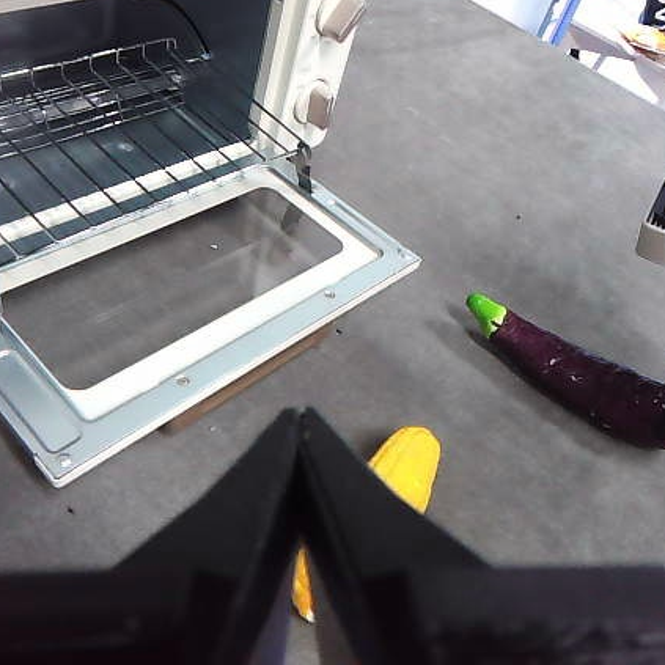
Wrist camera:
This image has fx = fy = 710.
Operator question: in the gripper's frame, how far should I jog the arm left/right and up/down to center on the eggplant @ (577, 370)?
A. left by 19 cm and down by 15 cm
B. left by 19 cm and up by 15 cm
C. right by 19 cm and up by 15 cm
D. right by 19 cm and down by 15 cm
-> D.
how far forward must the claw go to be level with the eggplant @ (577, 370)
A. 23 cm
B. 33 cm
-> B.
